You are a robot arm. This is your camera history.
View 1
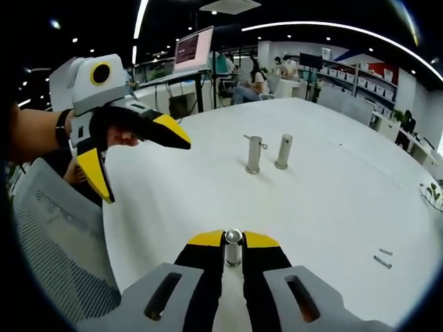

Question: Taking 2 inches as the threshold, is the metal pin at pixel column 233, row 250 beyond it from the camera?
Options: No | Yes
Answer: Yes

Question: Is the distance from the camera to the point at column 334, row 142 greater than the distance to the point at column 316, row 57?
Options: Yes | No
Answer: No

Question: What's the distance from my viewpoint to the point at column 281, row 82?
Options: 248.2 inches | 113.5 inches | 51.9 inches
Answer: 113.5 inches

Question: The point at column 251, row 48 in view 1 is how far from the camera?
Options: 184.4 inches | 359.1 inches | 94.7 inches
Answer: 184.4 inches

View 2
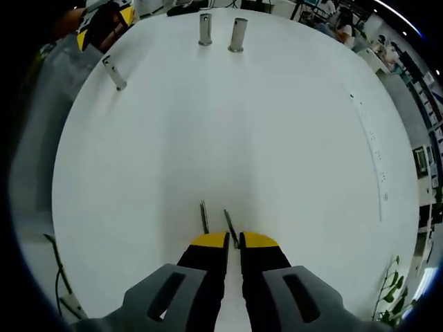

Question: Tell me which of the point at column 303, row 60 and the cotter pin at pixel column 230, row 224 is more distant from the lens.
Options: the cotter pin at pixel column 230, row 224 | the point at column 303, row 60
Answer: the point at column 303, row 60

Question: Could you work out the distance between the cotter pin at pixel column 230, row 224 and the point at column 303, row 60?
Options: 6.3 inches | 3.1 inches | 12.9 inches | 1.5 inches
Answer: 12.9 inches

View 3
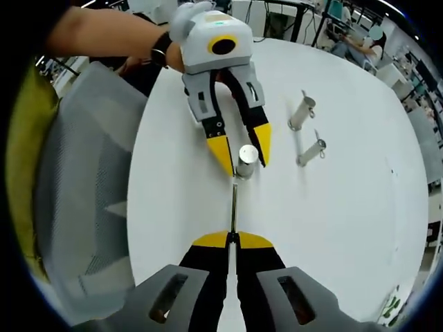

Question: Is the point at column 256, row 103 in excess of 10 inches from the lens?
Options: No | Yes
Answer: No

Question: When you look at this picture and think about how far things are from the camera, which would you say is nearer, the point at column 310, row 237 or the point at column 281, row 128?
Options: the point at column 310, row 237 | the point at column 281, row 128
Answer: the point at column 310, row 237

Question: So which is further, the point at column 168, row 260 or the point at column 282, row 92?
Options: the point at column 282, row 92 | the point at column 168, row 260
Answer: the point at column 282, row 92

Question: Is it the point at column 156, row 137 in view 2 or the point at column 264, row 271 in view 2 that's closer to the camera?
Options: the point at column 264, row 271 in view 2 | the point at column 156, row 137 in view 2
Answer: the point at column 264, row 271 in view 2

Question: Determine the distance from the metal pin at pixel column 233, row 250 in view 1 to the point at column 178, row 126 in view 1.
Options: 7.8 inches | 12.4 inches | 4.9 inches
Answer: 4.9 inches

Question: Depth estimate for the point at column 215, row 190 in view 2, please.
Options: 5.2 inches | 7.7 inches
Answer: 5.2 inches

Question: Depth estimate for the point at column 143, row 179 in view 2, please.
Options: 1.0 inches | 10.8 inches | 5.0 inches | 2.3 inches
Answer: 5.0 inches

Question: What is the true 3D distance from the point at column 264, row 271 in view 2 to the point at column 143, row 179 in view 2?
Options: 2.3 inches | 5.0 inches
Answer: 5.0 inches

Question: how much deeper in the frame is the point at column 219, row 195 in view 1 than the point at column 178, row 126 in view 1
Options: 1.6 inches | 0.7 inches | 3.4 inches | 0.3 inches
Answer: 3.4 inches

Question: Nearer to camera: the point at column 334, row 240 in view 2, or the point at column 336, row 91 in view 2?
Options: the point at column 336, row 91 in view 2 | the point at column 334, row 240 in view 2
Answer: the point at column 334, row 240 in view 2

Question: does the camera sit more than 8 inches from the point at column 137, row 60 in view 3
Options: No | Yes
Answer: Yes

